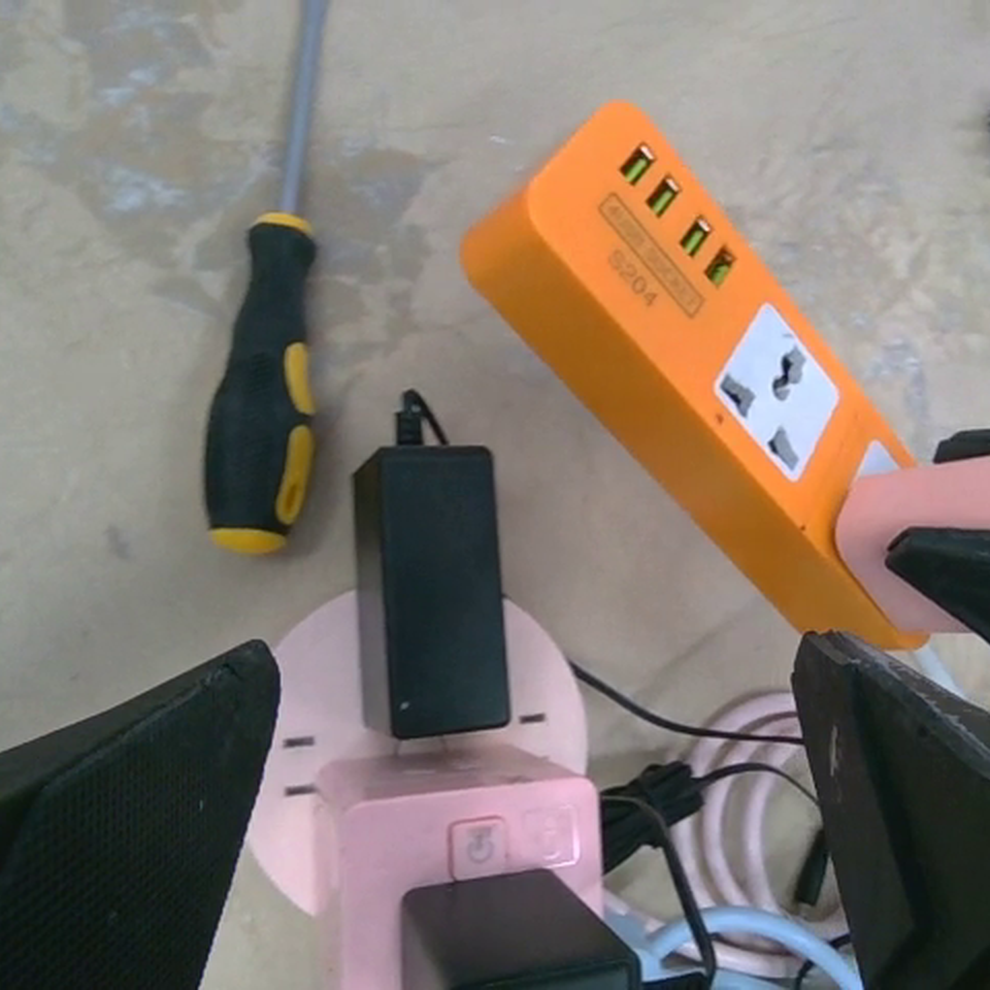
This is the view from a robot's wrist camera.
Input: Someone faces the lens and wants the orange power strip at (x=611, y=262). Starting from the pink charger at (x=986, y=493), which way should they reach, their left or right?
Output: Right.
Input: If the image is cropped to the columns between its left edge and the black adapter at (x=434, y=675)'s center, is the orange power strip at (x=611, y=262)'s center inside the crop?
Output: No.
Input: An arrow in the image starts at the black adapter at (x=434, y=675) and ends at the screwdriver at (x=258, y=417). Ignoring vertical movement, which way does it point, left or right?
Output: Left.
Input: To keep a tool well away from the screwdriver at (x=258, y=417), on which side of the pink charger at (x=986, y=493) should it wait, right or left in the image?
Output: Right.
